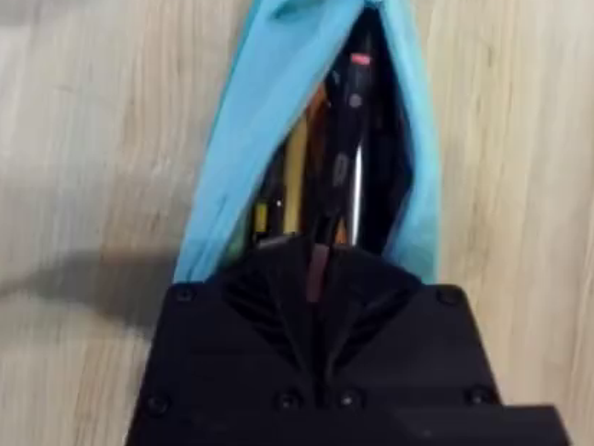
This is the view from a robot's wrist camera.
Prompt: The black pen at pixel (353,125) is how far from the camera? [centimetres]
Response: 19.1

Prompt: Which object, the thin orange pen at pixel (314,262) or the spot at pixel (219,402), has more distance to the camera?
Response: thin orange pen at pixel (314,262)

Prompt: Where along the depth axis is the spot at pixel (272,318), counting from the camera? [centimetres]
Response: 15.3

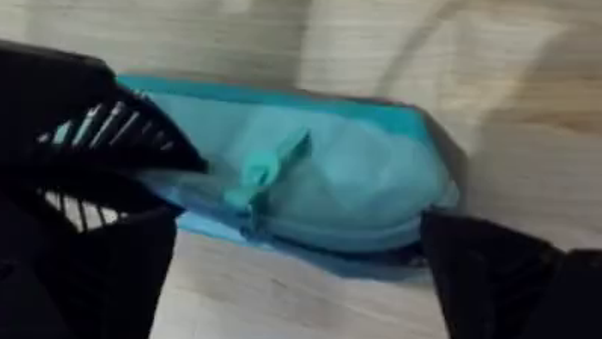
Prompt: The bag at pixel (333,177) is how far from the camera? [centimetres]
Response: 23.2

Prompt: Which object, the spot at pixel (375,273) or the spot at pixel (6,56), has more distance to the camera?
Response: spot at pixel (375,273)

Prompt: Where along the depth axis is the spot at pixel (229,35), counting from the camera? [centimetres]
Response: 31.3

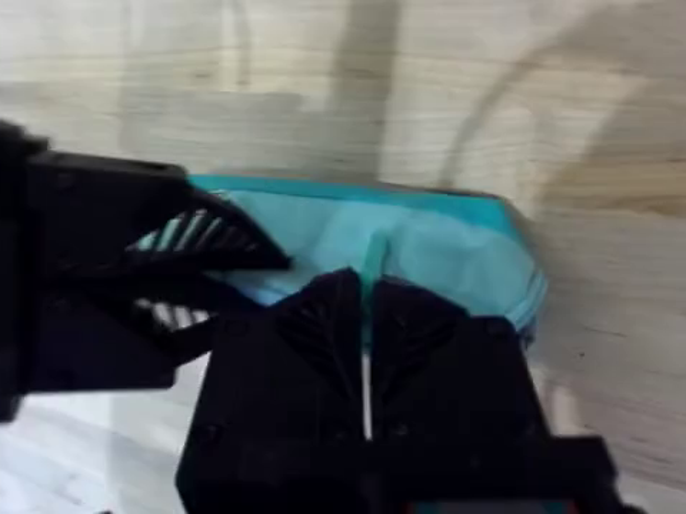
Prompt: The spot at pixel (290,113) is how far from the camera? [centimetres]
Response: 30.2

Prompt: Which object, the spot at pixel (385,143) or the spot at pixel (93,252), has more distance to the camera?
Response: spot at pixel (385,143)

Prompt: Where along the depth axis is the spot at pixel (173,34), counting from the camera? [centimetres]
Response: 32.3

